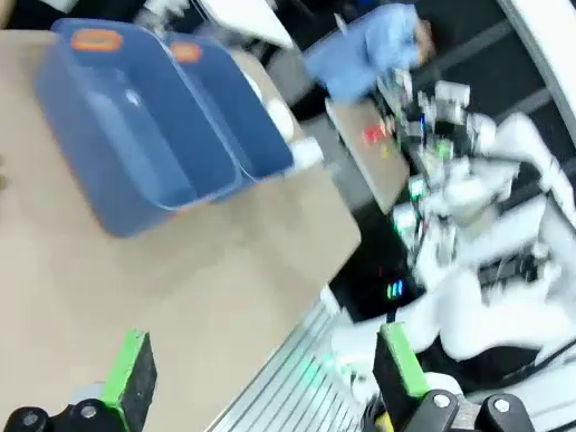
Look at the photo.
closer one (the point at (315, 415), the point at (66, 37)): The point at (66, 37)
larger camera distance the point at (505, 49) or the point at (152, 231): The point at (505, 49)
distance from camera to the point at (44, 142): 0.42 m
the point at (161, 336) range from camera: 0.45 m
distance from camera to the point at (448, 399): 0.10 m
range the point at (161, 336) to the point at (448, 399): 0.41 m
